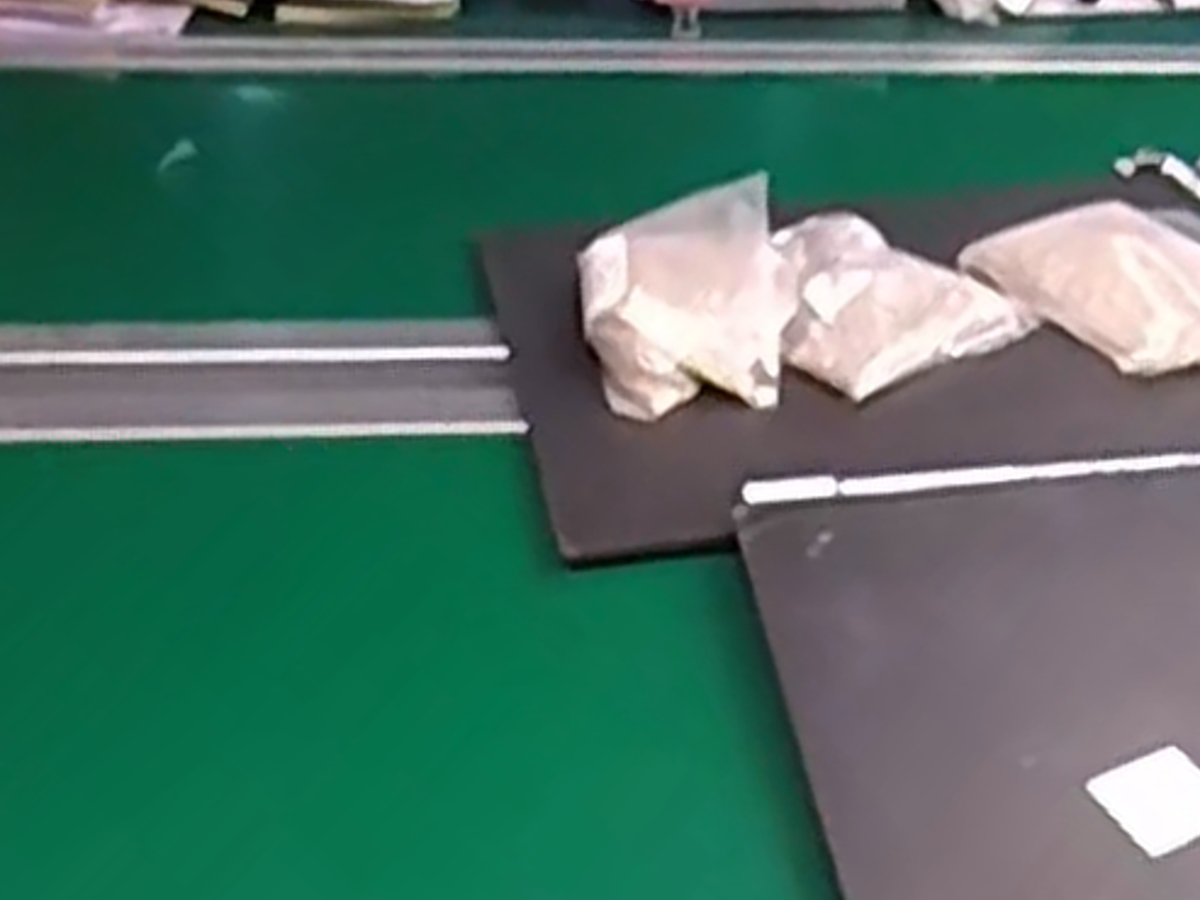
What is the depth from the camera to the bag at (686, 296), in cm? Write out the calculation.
Edge pixels: (753, 173), (753, 408)
Real size across the view ≈ 13.6 cm
Size in pixels = 408 − 173 = 235 px
Focal length ≈ 1840 px
Depth = focal length × real size ÷ size in pixels = 1840 × 13.6 ÷ 235 = 106.5 cm
